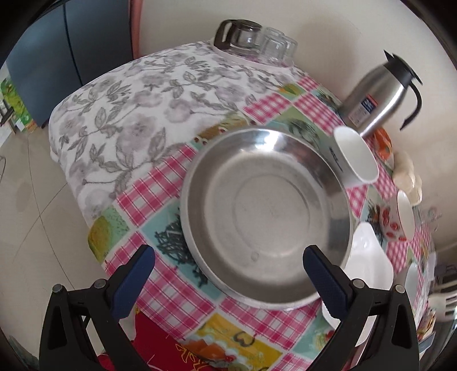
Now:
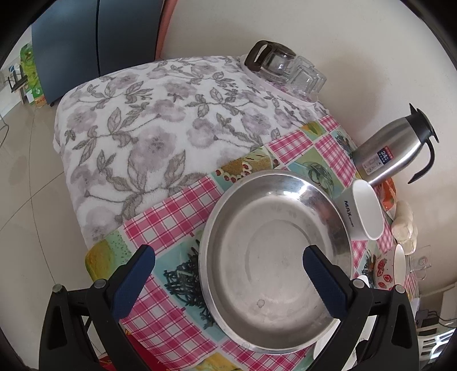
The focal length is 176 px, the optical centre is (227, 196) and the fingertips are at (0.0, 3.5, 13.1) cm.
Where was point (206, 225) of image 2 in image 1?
[183, 187]
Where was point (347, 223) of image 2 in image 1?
[336, 169]
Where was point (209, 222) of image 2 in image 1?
[186, 184]
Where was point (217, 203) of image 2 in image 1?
[191, 164]
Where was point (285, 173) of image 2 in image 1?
[258, 128]
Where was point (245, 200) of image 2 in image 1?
[222, 159]
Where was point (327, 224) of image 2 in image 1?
[311, 168]
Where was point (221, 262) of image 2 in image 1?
[207, 219]
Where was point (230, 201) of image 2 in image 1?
[204, 162]
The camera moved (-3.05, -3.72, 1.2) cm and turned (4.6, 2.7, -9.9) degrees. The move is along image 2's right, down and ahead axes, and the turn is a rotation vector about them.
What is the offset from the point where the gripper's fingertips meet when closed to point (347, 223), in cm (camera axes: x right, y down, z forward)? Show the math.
Same point in image 1: (336, 169)
Lens distortion: too large to triangulate
Estimated depth ≈ 23.4 cm
Right of the camera ≈ 19.5 cm
Down from the camera ≈ 4.4 cm
Offset = (right, down, depth) − fingertips = (19.5, 4.4, 23.4) − (0.0, 3.5, 13.1) = (19.5, 0.9, 10.3) cm
Would the fingertips close on that exact spot? no
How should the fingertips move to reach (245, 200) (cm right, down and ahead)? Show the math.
Same point in image 1: (222, 159)
Lens distortion: small
With the camera's turn undone = (222, 159) rotated by (-4.6, -2.7, 9.9) degrees = (219, 172)
Disparity in y = 172 − 200 = -28 px
Pixels from centre = 172 − 196 = -24 px
Depth = (focal length × move down − pixels from centre × move ahead) ÷ disparity = (176 × (-3.72) − (-24) × 1.2) ÷ (-28) = (-654.72 − (-28.8)) ÷ (-28) = -625.92 ÷ (-28) = 22.4 cm
Right of the camera = (x − centre x) × depth ÷ focal length = (245 − 227) × 22.4 ÷ 176 = 2.3 cm
Down from the camera = (y − centre y) × depth ÷ focal length = (200 − 196) × 22.4 ÷ 176 = 0.5 cm
Offset = (right, down, depth) − fingertips = (2.3, 0.5, 22.4) − (0.0, 3.5, 13.1) = (2.3, -3.0, 9.3) cm
Would the fingertips close on that exact spot? no
